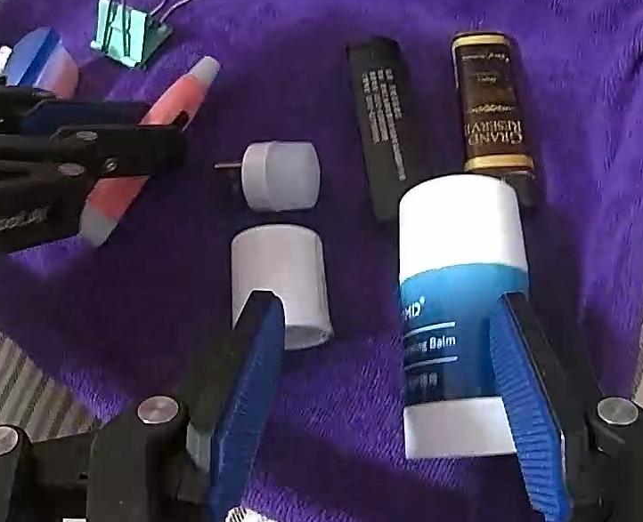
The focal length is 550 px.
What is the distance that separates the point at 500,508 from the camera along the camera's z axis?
0.443 ft

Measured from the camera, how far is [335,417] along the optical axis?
0.16 meters

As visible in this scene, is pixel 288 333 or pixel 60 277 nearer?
pixel 288 333

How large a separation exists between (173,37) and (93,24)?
6.1 cm

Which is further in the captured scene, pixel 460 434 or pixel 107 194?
pixel 107 194

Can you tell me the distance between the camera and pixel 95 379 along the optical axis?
0.18m

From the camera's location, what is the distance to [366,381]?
0.17 m

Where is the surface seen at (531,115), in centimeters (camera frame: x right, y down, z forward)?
(7.4, -5.1, 17.9)

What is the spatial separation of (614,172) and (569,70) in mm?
52

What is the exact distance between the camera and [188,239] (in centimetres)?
19.8

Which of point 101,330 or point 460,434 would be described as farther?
point 101,330

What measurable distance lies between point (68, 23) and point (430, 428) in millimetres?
276

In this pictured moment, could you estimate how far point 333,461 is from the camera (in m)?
0.15

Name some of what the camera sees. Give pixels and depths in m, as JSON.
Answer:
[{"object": "white-blue balm tube", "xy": [456, 273], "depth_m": 0.135}]

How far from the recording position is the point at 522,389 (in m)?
0.09

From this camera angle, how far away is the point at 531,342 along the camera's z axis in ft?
0.32

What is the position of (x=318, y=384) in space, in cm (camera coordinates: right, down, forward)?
(-0.1, 3.9, 16.8)

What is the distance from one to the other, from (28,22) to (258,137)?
0.577 feet
